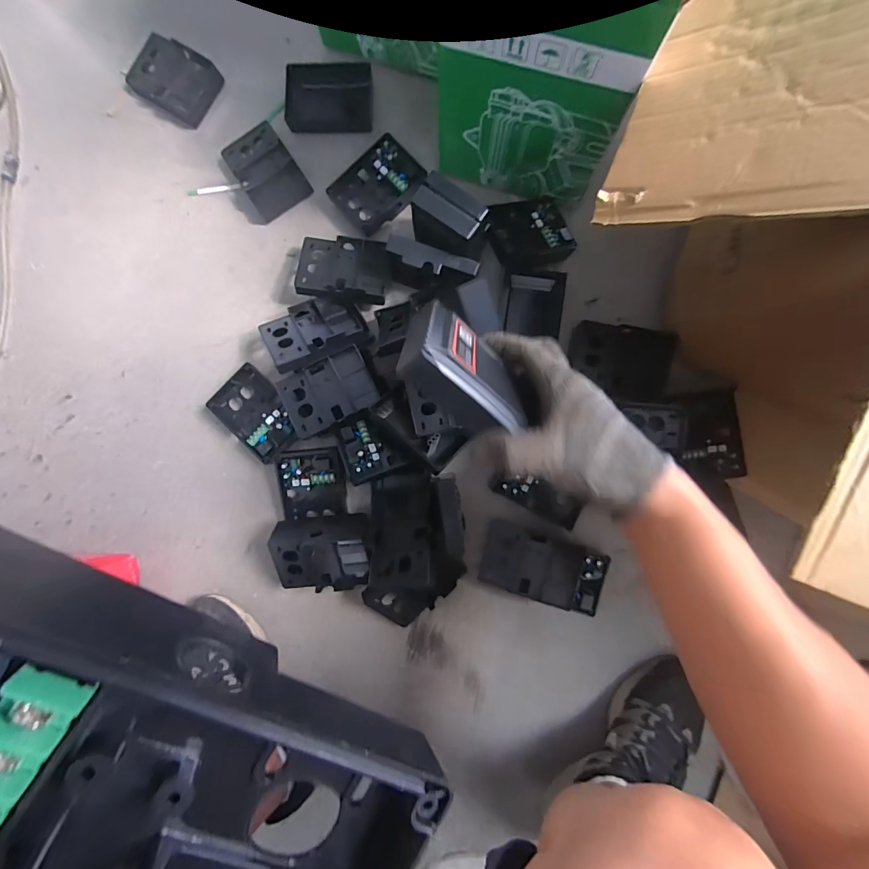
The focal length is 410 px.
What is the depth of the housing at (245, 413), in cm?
57.6
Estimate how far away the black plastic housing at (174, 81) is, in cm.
60.4
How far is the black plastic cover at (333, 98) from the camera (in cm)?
59.2
